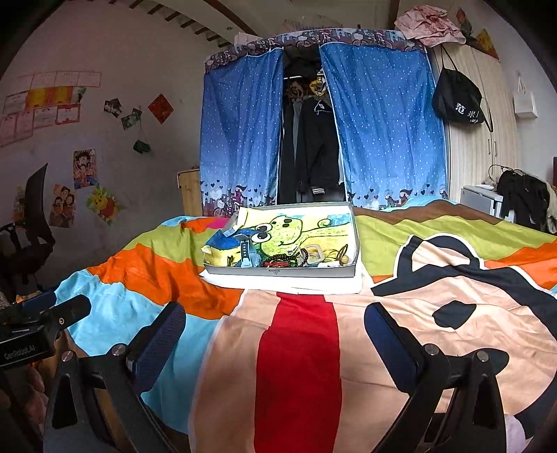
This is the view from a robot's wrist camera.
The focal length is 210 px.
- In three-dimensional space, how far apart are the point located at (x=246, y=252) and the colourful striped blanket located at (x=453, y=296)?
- Roughly 44.5 centimetres.
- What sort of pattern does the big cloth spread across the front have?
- It has bold, cartoon-like areas of orange, green, blue, red and peach, with thick black outlines on the right.
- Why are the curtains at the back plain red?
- They're actually blue with small printed designs.
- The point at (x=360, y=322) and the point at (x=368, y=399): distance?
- ~15.6 centimetres
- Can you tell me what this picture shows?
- It shows a room with a colourful cartoon-style cloth spread over a large surface, a shallow tray of small items on top, blue curtains over hanging clothes behind, and black gripper parts at the edges.
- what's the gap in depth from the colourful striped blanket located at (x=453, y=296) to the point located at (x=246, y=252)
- Estimated 16.9 centimetres.
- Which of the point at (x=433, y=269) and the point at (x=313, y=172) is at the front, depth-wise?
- The point at (x=433, y=269), I think.
